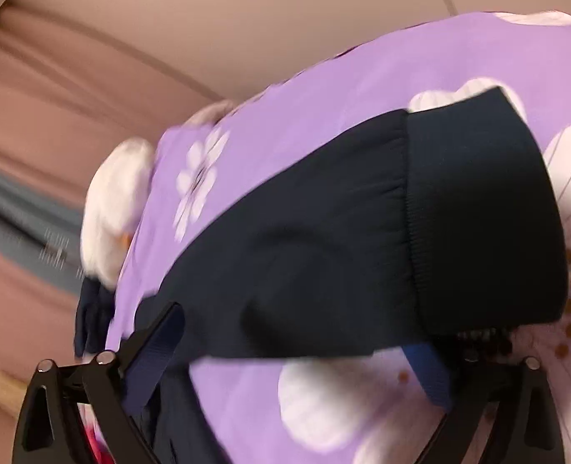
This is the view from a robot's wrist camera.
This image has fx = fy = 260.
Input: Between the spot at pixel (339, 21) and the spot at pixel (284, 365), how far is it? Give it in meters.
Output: 0.768 meters.
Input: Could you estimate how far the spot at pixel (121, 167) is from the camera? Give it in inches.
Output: 24.7 inches.
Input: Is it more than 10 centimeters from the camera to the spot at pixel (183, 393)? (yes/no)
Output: Yes.
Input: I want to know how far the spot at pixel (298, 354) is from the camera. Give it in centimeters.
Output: 13.1 centimeters.
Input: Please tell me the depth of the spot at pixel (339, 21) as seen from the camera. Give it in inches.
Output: 20.2 inches.
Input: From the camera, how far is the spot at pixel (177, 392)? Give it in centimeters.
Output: 22.7 centimeters.
